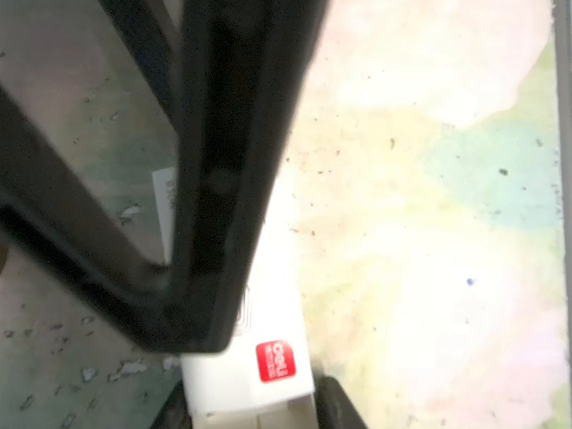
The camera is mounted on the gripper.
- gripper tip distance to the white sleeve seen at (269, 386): 1.6 cm.
